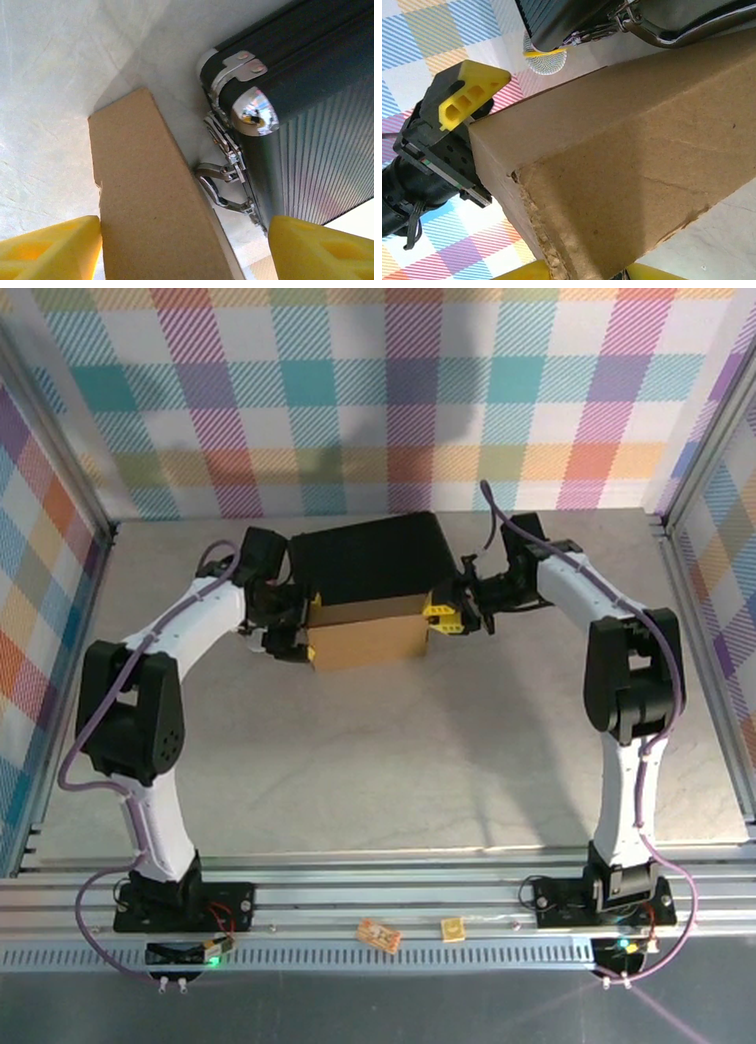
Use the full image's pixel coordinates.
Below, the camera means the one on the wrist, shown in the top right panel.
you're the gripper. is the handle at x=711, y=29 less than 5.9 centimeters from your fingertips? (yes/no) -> no
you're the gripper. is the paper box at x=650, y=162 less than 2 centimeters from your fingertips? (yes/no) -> no
